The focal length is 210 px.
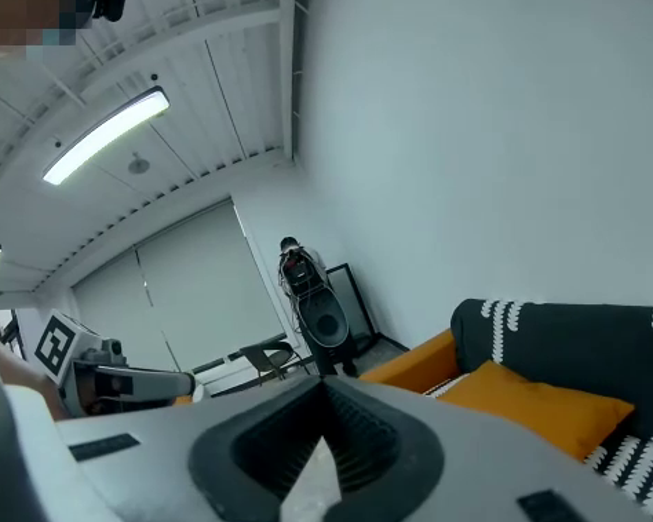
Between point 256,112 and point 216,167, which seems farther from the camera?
point 216,167

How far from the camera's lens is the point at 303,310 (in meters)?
1.741

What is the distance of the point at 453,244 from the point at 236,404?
995 millimetres

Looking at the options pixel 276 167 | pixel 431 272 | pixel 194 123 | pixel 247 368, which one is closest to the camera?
pixel 431 272

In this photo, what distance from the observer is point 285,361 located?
1.991m

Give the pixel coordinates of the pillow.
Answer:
[548,412]

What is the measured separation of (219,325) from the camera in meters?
2.610

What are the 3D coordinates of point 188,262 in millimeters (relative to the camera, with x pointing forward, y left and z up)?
(2671, 1972, -9)

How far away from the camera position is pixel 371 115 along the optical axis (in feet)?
3.484

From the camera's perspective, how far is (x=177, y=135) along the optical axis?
1.796 metres

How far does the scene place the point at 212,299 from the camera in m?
2.645

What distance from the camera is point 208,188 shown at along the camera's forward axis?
2722 millimetres

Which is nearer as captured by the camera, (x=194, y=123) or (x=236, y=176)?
(x=194, y=123)

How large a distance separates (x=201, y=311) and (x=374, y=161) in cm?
278.2

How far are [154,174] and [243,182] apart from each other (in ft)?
3.891

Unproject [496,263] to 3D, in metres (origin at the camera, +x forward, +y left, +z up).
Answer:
(0.653, -0.635, -0.006)

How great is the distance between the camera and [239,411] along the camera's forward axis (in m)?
0.066

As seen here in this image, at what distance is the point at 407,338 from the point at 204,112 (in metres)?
2.924
